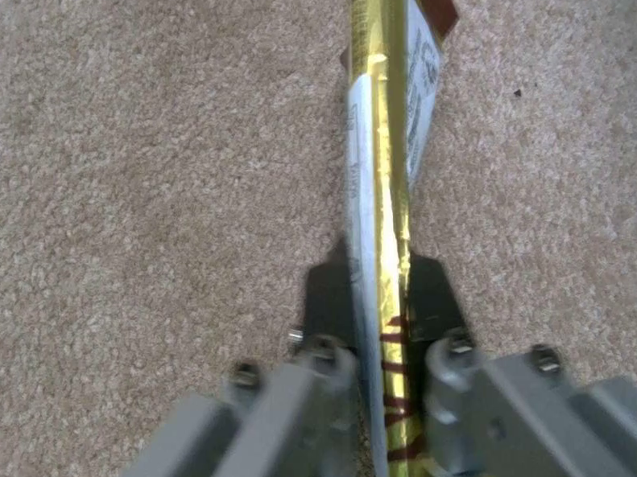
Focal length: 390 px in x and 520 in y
Question: distance from camera to the gold foil wrapper? Answer in a sentence.
Answer: It's roughly 0.112 m from the lens.

Question: Say the depth of point (491, 207). Tell me briefly.
Answer: 0.141 m from the camera.

